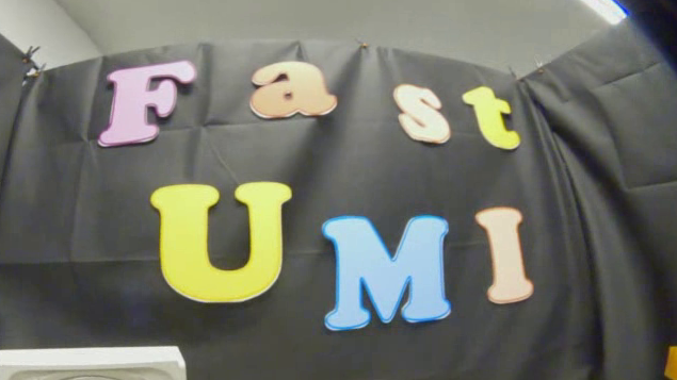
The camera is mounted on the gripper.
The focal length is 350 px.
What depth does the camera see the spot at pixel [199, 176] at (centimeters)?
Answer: 85.6 centimeters
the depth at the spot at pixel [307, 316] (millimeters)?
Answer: 786 millimeters
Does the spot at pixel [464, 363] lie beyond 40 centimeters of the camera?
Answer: yes
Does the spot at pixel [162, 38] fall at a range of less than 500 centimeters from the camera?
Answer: yes
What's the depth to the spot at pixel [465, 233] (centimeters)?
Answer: 97.2 centimeters
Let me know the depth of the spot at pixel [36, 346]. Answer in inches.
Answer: 20.3 inches
